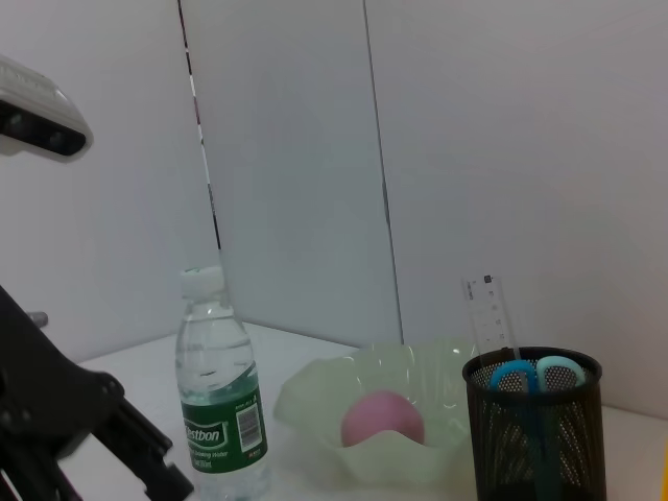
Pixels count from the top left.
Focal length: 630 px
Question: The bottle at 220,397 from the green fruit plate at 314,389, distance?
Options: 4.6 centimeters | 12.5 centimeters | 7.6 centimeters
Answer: 12.5 centimeters

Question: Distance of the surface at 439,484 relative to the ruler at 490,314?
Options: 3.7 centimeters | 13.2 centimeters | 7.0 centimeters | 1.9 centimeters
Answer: 13.2 centimeters

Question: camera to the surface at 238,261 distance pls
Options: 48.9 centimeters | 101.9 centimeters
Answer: 101.9 centimeters

